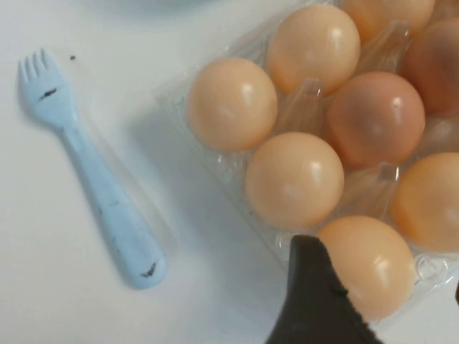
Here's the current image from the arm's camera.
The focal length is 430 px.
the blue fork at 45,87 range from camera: 10 inches
